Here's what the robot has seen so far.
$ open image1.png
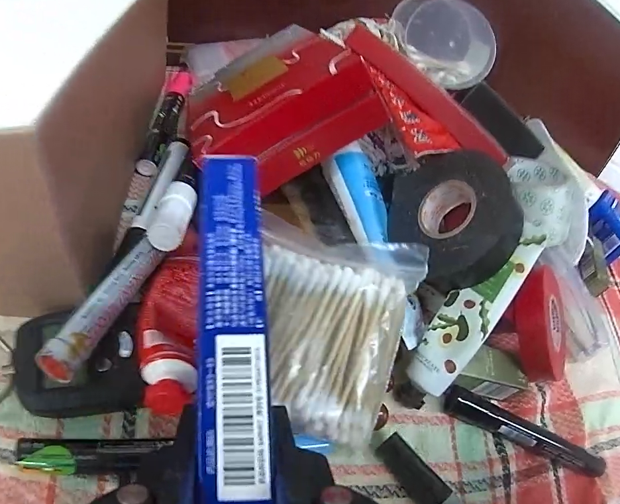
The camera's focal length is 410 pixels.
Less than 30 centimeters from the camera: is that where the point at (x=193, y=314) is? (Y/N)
Y
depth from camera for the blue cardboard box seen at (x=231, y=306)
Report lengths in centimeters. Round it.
11 centimeters
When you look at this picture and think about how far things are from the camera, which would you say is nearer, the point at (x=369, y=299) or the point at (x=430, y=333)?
the point at (x=369, y=299)
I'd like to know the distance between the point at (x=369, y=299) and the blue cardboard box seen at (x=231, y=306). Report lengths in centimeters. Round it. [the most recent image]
8 centimeters
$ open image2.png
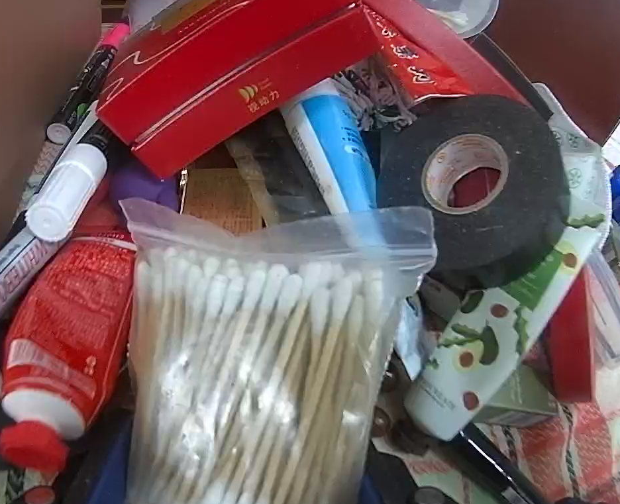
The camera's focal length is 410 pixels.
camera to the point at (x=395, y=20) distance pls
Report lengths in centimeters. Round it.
17 centimeters
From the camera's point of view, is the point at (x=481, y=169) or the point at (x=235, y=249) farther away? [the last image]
the point at (x=481, y=169)
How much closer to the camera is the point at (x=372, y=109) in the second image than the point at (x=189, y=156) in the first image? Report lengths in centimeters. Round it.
7 centimeters
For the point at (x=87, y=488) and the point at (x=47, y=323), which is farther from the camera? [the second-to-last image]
the point at (x=47, y=323)
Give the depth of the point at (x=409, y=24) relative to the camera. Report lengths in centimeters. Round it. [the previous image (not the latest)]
31 centimeters
